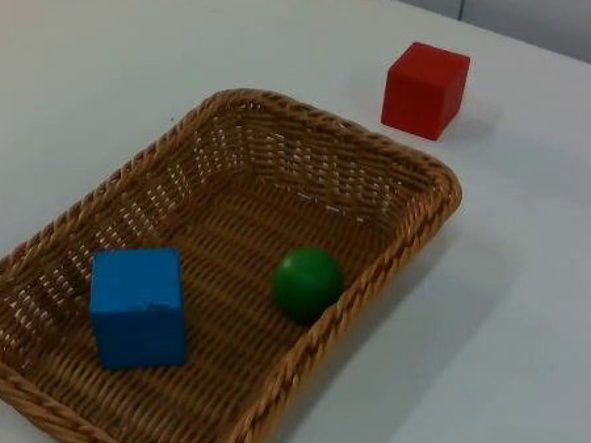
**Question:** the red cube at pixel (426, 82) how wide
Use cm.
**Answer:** 6.2 centimetres

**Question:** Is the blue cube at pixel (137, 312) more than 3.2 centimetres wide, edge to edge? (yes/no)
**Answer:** yes

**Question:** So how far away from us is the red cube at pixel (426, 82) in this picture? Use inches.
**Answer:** 23.8 inches

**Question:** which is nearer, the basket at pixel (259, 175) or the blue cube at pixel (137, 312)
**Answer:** the blue cube

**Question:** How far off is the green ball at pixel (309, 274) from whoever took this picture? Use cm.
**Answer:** 47.4 centimetres

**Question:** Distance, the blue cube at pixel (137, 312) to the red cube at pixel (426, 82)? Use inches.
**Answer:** 12.6 inches

